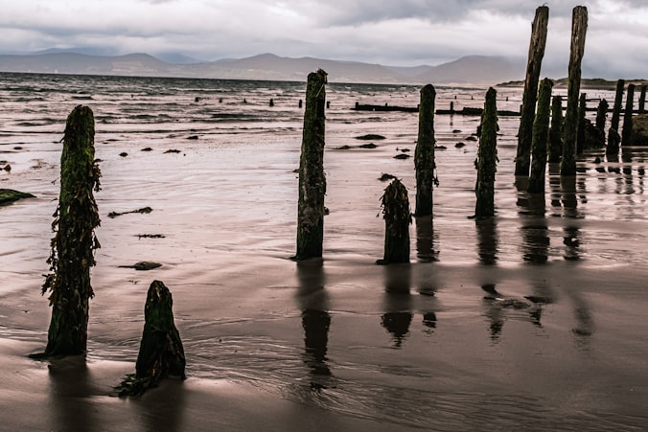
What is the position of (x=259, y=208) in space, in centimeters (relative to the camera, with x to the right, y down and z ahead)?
(-132, -16, 1464)

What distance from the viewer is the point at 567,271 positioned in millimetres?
9591

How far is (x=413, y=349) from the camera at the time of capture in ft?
22.3

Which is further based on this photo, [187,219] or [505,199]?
[505,199]

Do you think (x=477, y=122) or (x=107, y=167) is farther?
(x=477, y=122)

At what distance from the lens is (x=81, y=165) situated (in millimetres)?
6242

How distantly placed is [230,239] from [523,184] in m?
9.80

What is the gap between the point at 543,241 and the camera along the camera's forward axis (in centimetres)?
1154

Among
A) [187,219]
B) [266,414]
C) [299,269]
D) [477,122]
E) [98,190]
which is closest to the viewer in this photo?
[266,414]

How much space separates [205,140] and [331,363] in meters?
28.1

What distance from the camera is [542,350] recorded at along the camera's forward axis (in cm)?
677

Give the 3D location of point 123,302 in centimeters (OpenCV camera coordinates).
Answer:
(-232, 100, 823)

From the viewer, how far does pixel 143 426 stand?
16.9ft

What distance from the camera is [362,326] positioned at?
7479 millimetres

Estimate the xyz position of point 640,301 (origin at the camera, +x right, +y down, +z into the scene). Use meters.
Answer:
(3.51, 0.94, 8.28)

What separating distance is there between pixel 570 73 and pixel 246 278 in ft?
47.2

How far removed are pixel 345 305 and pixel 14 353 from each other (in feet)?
11.5

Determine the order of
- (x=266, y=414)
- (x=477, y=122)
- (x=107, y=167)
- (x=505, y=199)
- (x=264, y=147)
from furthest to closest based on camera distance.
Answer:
(x=477, y=122) → (x=264, y=147) → (x=107, y=167) → (x=505, y=199) → (x=266, y=414)

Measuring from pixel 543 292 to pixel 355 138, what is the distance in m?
27.1

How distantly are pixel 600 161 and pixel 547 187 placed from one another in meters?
7.74

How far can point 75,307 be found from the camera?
21.0 ft

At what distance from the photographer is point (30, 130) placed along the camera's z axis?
3553 cm

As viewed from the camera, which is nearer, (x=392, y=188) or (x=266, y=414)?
(x=266, y=414)
